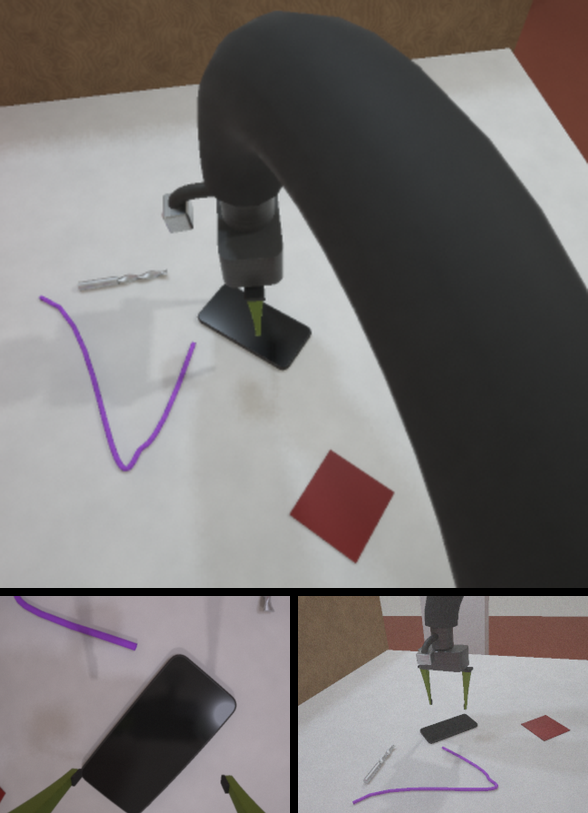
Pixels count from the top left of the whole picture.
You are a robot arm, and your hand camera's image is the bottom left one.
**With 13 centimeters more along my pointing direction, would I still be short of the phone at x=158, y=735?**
nope

